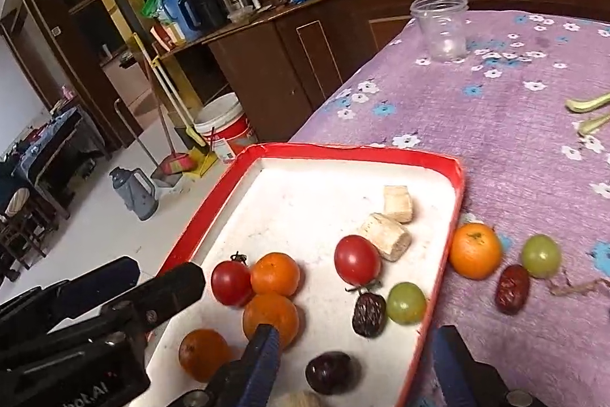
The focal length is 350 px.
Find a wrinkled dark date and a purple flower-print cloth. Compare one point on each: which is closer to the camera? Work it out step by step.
Wrinkled dark date: at (368, 314), depth ≈ 20.4 cm
Purple flower-print cloth: at (600, 363), depth ≈ 15.6 cm
Depths: 15.6 < 20.4
Closer: purple flower-print cloth
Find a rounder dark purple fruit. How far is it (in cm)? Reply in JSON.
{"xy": [331, 372], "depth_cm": 17.9}
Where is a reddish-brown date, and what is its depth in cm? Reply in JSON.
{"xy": [512, 289], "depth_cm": 18.9}
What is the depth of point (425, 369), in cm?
19.1
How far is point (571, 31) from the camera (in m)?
0.408
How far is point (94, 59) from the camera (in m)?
2.362
